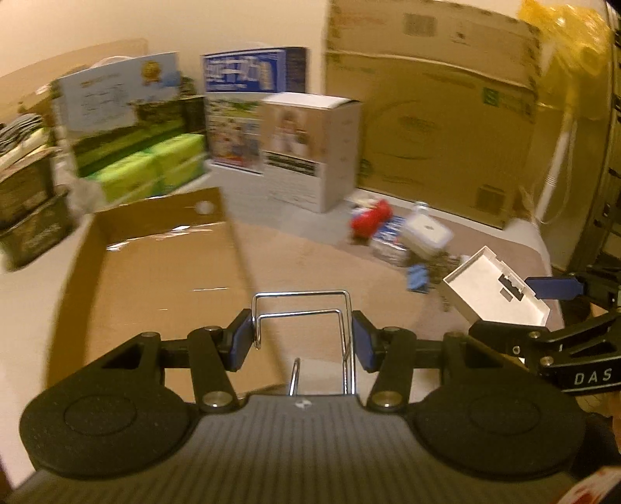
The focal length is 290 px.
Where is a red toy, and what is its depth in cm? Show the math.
Pixel: (369, 219)
Edges: (353, 233), (391, 208)
Apparent size = √((391 - 353)² + (233 - 208)²) = 45 px
Real size ≈ 6.7 cm
Distance from the camera = focal length × real size / apparent size = 290 × 6.7 / 45 = 43.2 cm
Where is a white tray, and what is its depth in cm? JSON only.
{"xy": [489, 287], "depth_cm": 20.1}
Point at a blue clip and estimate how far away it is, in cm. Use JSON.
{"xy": [417, 277], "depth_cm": 34.7}
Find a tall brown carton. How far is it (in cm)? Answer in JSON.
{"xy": [435, 124], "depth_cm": 42.7}
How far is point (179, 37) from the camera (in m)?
1.218
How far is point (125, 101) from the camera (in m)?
0.428
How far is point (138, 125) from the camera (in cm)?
47.7
